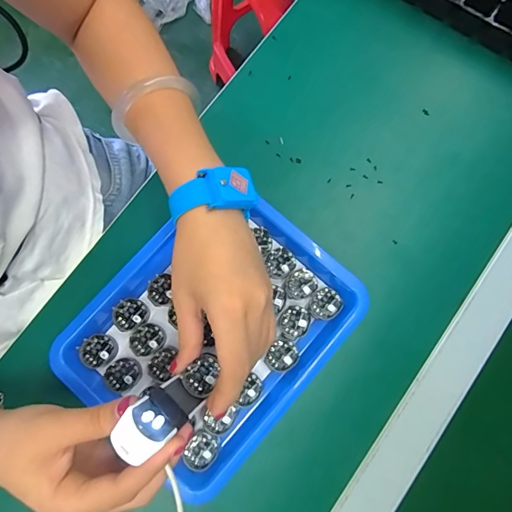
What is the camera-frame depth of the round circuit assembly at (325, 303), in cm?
33.6
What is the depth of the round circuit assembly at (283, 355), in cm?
32.7
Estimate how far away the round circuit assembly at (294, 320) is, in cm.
33.3
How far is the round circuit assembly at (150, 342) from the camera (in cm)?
33.1
